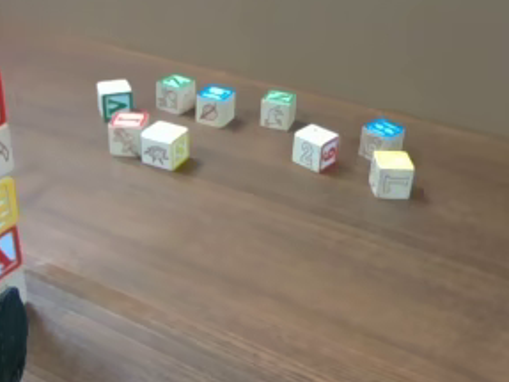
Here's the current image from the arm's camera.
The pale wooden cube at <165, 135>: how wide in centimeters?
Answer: 4
